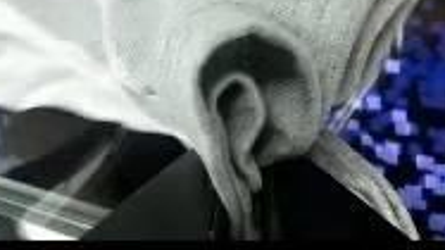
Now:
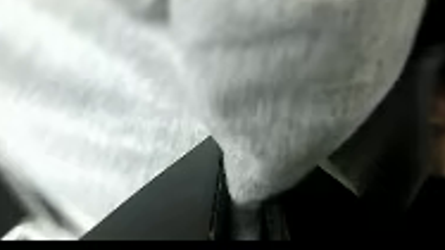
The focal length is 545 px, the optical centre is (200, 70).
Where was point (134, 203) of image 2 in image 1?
on the gripper
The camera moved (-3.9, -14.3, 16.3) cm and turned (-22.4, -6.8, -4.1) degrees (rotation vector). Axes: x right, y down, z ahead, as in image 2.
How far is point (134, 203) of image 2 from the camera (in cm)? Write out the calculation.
In image 1: it moves with the camera, so can't triangulate
Depth ≈ 11.9 cm
